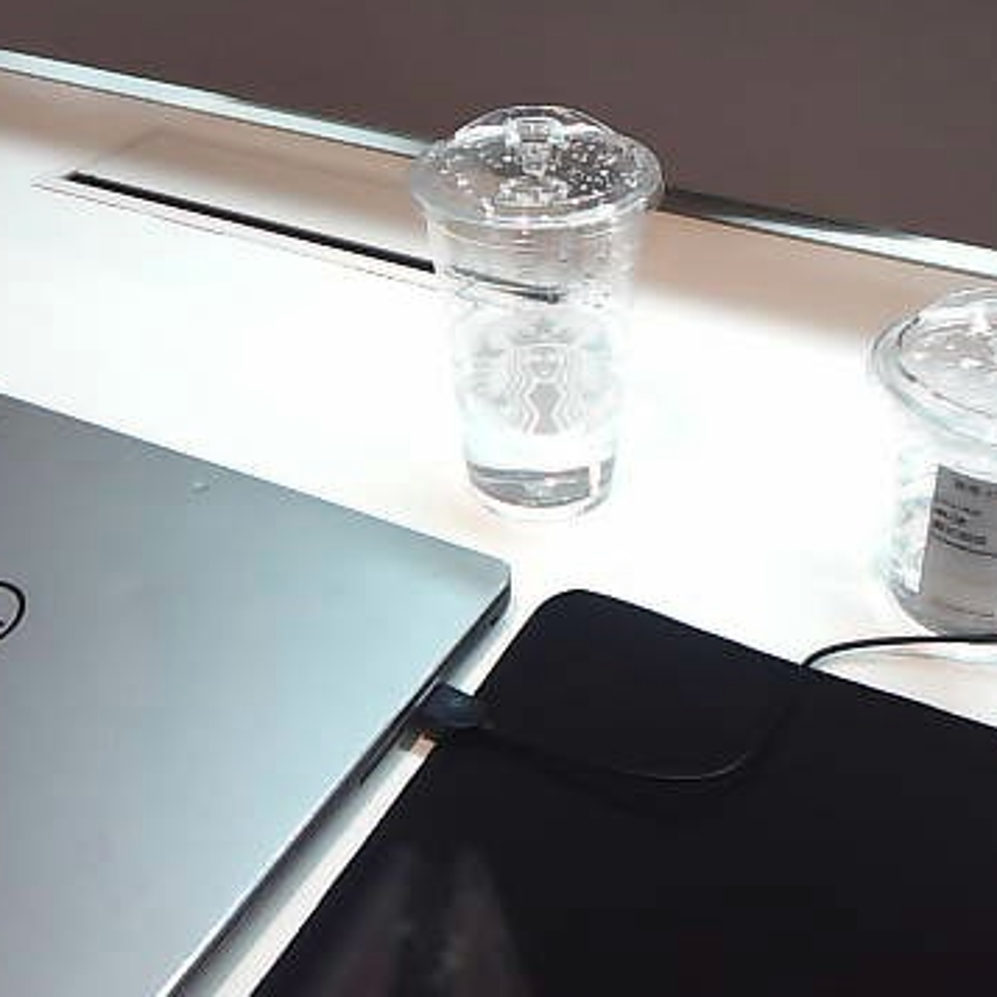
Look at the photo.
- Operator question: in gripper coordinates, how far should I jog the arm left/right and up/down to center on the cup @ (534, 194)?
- Left by 0.8 cm; down by 9.2 cm
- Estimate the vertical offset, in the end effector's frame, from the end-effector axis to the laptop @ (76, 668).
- Down by 22.3 cm
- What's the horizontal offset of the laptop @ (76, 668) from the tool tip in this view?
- Left by 16.3 cm
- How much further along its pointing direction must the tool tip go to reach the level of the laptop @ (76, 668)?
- 26.2 cm
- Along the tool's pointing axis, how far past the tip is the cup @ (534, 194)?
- 37.4 cm
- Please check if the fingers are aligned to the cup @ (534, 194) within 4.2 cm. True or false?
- False
